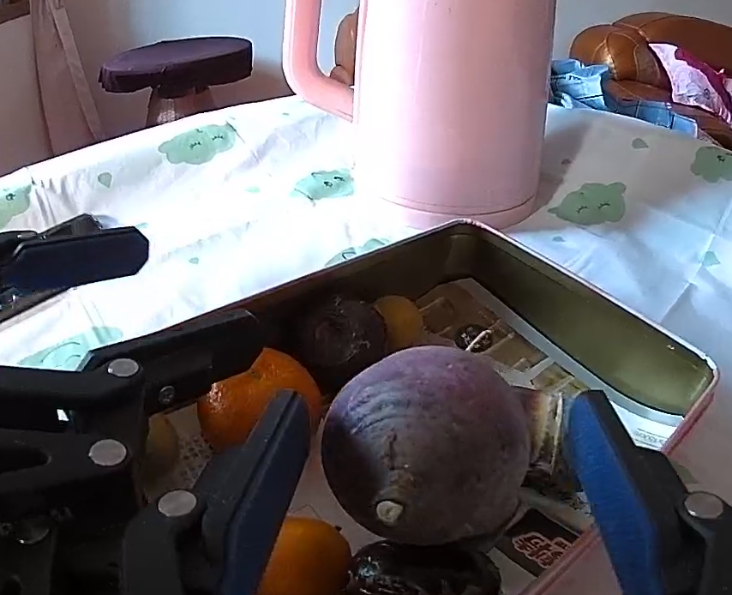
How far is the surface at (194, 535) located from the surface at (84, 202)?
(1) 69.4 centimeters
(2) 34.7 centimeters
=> 2
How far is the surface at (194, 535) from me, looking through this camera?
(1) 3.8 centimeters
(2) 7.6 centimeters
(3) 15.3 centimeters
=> 2
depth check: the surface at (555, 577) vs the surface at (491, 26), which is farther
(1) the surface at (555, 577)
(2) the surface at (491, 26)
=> 2
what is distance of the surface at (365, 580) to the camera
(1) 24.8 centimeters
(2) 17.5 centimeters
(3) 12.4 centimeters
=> 3
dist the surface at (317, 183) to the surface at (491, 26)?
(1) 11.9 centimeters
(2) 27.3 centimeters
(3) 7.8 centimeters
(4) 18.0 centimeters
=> 4
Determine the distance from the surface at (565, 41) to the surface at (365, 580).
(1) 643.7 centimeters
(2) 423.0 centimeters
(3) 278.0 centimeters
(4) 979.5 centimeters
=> 3
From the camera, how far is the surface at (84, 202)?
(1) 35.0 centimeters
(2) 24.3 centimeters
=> 1
